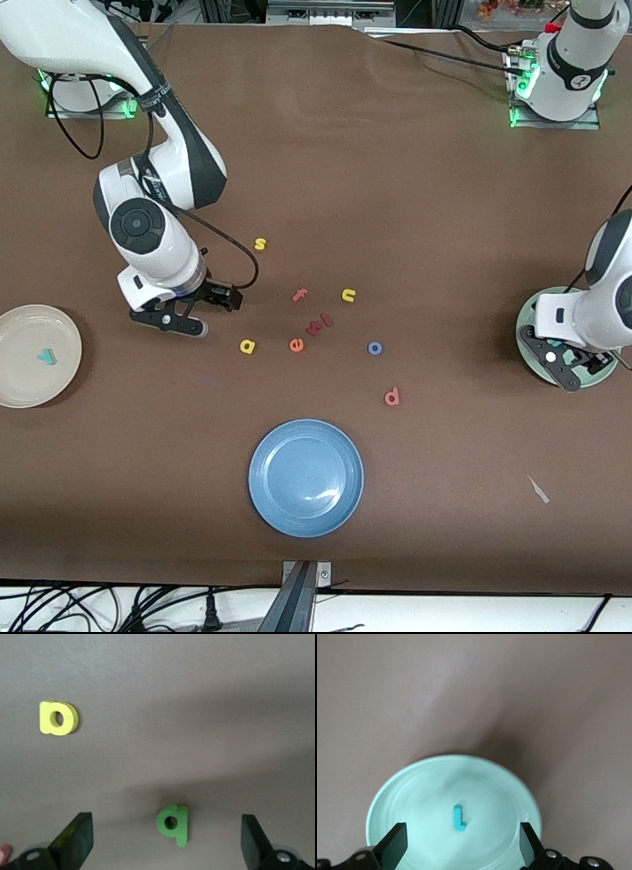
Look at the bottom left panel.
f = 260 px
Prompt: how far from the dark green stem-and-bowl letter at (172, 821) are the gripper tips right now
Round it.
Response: 4 cm

